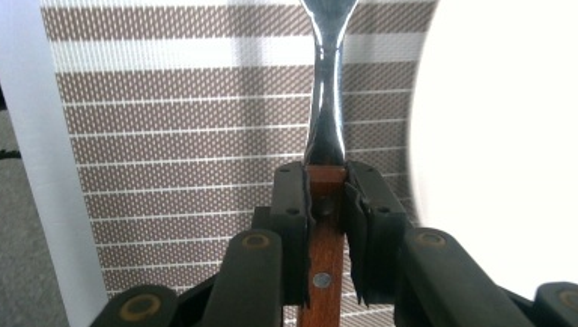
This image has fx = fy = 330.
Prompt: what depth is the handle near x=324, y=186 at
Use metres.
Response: roughly 0.094 metres

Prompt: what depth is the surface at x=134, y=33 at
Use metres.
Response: roughly 0.129 metres

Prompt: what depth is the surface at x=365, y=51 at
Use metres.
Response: roughly 0.139 metres

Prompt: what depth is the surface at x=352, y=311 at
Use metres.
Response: roughly 0.185 metres

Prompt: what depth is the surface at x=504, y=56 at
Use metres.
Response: roughly 0.135 metres

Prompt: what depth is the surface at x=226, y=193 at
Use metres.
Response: roughly 0.155 metres

